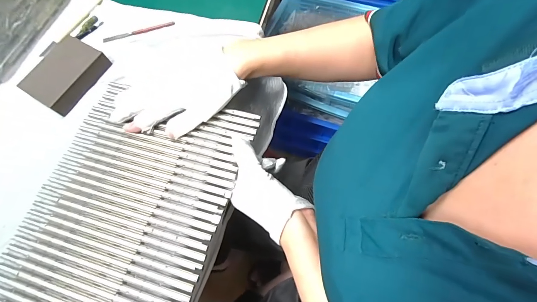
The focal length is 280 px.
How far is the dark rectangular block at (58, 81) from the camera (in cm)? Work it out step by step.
Opposite edges: (88, 44), (40, 102)
Physical span ≈ 10.0 cm
Span in the image = √((88 - 40)² + (102 - 44)²) = 75 px
Depth = focal length × physical span / span in the image = 280 × 10.0 / 75 = 37.3 cm
